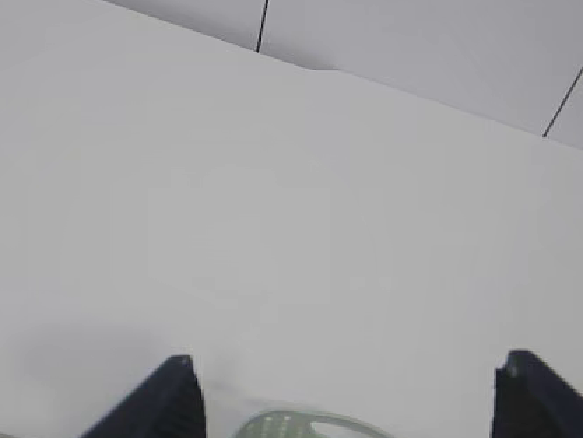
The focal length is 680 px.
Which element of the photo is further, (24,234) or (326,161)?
(326,161)

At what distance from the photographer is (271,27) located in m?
0.888

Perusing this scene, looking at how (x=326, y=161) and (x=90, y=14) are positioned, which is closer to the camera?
(x=326, y=161)

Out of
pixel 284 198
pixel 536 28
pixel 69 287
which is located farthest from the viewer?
pixel 536 28

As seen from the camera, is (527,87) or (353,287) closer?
(353,287)

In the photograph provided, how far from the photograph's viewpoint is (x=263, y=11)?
0.881 meters

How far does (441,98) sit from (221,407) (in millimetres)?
545

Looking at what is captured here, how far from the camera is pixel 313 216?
69.0cm

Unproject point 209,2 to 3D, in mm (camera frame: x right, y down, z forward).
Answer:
(-103, -274, 889)

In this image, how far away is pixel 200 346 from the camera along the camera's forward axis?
55.1cm

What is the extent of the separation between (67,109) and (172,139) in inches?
4.27

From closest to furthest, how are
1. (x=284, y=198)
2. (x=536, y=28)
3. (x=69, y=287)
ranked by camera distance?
(x=69, y=287) < (x=284, y=198) < (x=536, y=28)

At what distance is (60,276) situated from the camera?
0.576 meters

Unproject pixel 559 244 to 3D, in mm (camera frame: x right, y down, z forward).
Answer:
(296, 28, 737)

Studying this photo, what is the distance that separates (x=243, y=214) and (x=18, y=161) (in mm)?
210

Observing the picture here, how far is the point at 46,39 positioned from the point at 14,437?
49.7cm

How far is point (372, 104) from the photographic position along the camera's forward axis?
867 mm

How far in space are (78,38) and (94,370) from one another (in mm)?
460

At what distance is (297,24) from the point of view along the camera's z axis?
876mm

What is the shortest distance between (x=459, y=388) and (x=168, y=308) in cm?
25.1

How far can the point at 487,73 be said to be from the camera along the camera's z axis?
0.855m

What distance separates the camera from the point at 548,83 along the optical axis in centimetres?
84.2

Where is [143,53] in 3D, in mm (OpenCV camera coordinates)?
(-174, -196, 839)
